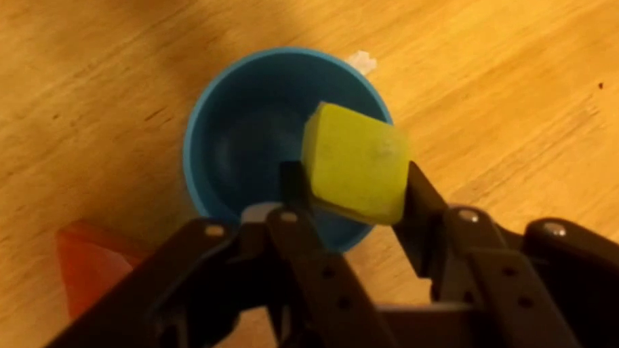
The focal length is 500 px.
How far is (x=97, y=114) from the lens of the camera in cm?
25.3

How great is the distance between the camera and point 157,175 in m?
0.26

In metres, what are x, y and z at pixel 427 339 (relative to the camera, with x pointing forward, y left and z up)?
(0.091, -0.020, -0.029)

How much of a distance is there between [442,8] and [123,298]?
256 mm

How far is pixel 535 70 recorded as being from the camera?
0.30m

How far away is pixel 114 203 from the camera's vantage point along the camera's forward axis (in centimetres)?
25.6

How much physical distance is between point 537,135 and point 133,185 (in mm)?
232

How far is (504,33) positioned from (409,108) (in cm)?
7.3

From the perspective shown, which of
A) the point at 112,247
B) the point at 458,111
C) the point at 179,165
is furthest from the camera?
the point at 458,111

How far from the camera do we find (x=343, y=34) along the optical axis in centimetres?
27.9

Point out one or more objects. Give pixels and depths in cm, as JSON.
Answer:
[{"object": "yellow cube", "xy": [359, 162], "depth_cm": 15.4}]

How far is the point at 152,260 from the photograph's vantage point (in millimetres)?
105

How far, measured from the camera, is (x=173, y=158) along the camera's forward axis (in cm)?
26.1

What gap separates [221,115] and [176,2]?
0.07 metres

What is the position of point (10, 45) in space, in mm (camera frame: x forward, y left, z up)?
(243, 155, 66)

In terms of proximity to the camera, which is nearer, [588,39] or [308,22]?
[308,22]

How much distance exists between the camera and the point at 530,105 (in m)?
0.30

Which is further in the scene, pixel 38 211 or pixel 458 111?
pixel 458 111
